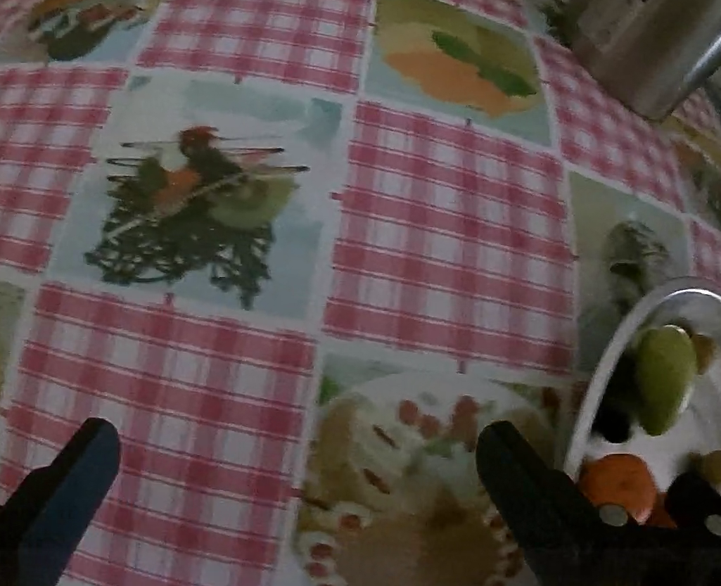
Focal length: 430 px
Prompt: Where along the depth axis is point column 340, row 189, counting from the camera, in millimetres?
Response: About 189 mm from the camera.

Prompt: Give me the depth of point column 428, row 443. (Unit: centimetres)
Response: Roughly 16.6 cm.

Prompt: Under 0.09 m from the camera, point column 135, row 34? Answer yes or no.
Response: No

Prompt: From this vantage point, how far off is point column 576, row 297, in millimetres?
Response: Close to 201 mm.

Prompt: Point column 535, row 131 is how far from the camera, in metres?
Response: Looks like 0.227 m.

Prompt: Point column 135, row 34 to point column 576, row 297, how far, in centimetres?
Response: My estimate is 28.3 cm.

